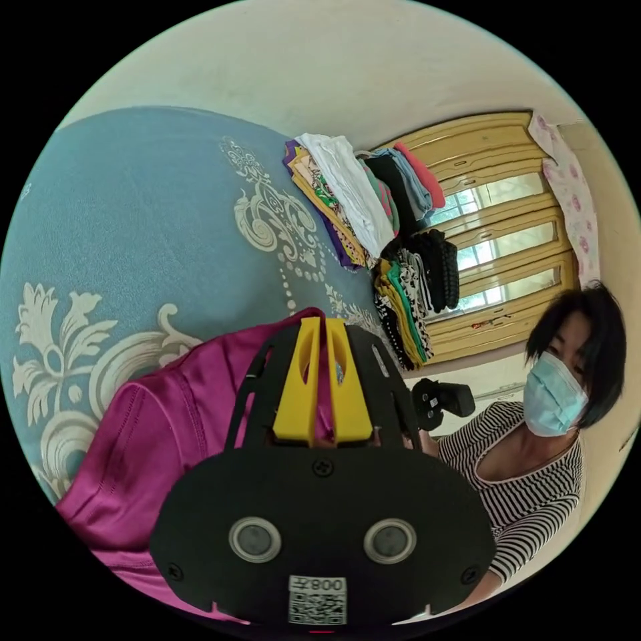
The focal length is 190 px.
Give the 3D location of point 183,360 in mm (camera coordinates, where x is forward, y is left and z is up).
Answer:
(185, 165, -41)

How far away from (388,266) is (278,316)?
90.4cm

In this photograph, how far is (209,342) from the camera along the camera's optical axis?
22.8cm

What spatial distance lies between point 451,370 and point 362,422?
302.6cm

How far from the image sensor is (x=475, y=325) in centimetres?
192.0

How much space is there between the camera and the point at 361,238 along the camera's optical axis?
2.095 feet

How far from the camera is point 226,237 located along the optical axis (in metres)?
0.30

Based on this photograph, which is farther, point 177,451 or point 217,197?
point 217,197

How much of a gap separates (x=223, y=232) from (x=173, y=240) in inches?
4.13

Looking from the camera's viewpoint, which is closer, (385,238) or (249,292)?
(249,292)

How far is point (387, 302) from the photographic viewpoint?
2.957 feet

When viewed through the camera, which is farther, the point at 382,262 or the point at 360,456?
the point at 382,262

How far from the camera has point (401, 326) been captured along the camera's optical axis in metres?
0.94

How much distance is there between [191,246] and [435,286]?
1527 mm

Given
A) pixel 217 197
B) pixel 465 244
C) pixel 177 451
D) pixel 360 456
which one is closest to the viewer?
pixel 360 456

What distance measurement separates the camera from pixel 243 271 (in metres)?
0.33

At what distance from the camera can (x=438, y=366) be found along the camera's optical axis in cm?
252.7

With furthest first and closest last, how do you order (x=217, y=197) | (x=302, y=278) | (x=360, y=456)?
(x=302, y=278) > (x=217, y=197) > (x=360, y=456)

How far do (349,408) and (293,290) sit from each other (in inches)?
15.50

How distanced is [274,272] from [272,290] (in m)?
0.05

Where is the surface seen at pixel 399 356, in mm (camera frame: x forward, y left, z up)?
(1042, -454, -177)

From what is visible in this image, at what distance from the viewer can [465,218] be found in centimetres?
134.5

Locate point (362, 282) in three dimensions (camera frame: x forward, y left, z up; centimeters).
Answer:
(87.1, -19.0, 21.1)
